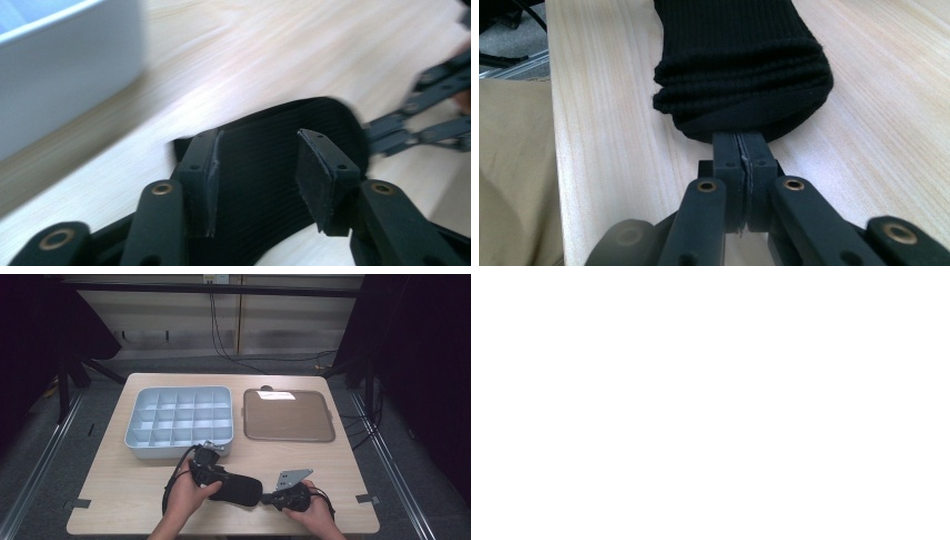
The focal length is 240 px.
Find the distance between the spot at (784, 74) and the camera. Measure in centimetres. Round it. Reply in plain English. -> The camera sees the spot at (784, 74) at a depth of 9 cm.
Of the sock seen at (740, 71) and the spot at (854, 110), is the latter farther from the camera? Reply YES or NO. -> YES
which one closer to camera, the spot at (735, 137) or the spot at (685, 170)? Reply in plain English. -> Between the spot at (735, 137) and the spot at (685, 170), the one more in the foreground is the spot at (735, 137).
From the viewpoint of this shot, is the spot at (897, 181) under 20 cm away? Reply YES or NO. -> YES
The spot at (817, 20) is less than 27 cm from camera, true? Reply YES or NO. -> YES
